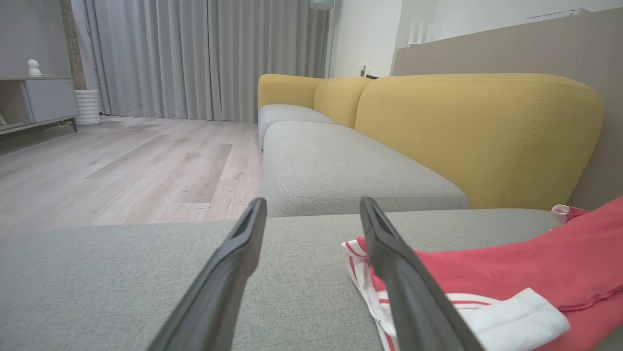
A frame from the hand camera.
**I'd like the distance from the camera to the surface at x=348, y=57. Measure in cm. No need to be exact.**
approximately 260 cm

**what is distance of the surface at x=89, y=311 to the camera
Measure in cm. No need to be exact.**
approximately 20 cm

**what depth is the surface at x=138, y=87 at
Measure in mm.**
approximately 3067 mm

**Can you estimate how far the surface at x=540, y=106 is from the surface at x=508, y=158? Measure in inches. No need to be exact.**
approximately 6 in

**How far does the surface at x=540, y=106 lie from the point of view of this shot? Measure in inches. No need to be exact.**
approximately 23 in

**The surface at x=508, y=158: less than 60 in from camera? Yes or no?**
yes

